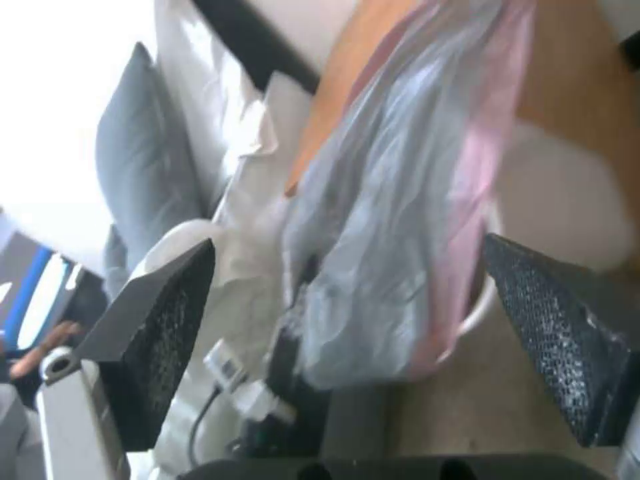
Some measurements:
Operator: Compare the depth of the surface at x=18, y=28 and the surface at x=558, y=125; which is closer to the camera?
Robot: the surface at x=558, y=125
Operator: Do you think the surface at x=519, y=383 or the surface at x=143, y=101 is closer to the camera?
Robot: the surface at x=519, y=383
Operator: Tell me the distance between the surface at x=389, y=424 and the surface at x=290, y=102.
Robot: about 619 mm
